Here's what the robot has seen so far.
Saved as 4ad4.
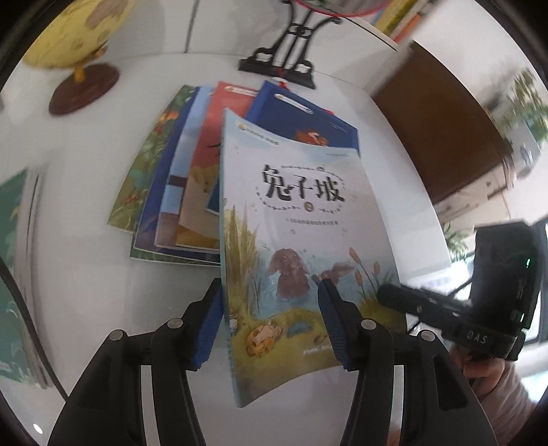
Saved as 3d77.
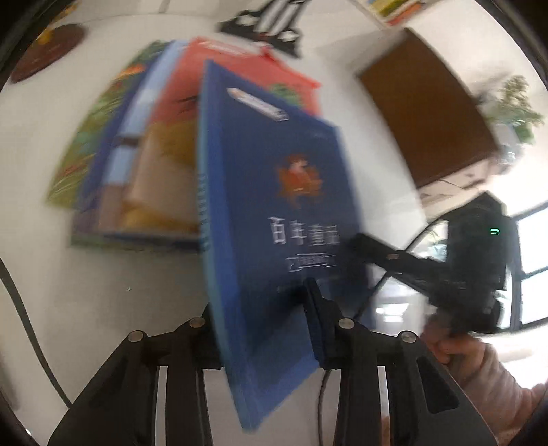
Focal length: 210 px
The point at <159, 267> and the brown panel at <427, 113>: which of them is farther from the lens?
the brown panel at <427, 113>
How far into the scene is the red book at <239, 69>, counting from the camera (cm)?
~16.7 centimetres
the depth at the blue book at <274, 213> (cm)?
~12.6 centimetres
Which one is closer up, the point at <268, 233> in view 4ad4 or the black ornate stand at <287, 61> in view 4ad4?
the point at <268, 233> in view 4ad4
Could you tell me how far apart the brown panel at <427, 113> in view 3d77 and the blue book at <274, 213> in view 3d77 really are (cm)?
~47.3 centimetres
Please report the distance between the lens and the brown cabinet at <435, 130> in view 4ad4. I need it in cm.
~34.3 centimetres
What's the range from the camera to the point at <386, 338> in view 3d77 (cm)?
~6.6 centimetres
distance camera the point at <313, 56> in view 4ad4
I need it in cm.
~36.1 centimetres
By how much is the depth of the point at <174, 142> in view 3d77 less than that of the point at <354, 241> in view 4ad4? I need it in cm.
6.4 centimetres
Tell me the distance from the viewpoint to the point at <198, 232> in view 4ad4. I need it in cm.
~15.4 centimetres
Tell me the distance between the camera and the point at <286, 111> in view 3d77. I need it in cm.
~17.4 centimetres
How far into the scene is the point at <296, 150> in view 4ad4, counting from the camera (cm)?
~21.4 centimetres
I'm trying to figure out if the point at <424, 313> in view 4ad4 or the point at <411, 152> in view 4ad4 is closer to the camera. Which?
the point at <424, 313> in view 4ad4
